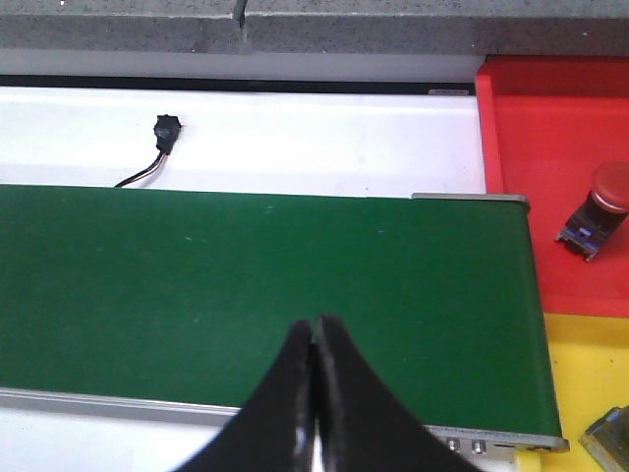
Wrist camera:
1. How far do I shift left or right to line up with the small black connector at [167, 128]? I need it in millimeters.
left 145
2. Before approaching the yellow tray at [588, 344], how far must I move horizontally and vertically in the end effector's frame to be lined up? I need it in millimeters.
right 186; down 124
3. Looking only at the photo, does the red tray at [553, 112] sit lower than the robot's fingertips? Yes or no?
No.
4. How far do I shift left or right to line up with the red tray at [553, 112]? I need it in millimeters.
right 217
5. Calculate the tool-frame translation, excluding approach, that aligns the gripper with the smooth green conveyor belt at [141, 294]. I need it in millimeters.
left 115; down 82
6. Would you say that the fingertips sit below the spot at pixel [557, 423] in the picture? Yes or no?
No.
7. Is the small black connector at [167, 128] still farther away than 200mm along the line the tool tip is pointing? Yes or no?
Yes.
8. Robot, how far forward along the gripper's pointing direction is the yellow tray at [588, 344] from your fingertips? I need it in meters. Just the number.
0.189
